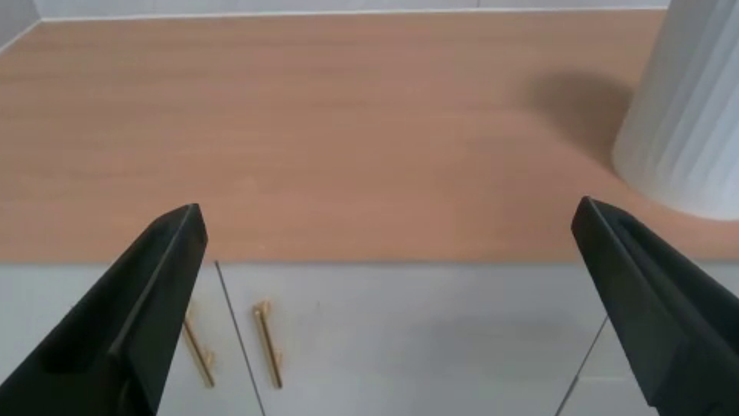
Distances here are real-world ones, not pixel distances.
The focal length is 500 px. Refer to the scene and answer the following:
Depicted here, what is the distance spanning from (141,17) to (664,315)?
2.917 feet

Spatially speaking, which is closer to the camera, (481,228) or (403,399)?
(481,228)

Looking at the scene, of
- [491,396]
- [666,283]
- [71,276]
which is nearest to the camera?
[666,283]

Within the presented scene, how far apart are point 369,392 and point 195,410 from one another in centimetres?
22.0

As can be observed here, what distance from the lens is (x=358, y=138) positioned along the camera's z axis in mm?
516

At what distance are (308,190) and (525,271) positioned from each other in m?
0.20

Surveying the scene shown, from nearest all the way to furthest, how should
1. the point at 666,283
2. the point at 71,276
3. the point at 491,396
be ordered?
the point at 666,283 < the point at 71,276 < the point at 491,396

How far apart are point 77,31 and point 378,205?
62.4 centimetres

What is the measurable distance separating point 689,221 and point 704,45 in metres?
0.14

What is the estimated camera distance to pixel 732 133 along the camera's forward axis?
37.2 cm

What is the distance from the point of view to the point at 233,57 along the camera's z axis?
678 mm

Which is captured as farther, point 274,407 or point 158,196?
point 274,407

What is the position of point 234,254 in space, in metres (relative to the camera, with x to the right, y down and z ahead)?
(-0.107, 0.037, 0.390)

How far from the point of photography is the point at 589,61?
2.155ft

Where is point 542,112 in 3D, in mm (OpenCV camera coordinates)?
(186, -103, 553)

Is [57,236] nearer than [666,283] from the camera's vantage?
No

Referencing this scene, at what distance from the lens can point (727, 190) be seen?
39.7cm

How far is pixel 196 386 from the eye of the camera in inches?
21.49

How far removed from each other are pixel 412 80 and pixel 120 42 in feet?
1.44

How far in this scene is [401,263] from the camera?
0.39 meters

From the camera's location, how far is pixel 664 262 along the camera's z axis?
0.10 meters

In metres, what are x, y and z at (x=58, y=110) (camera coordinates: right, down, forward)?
(-0.362, -0.113, 0.574)

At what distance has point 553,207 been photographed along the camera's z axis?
1.407 feet
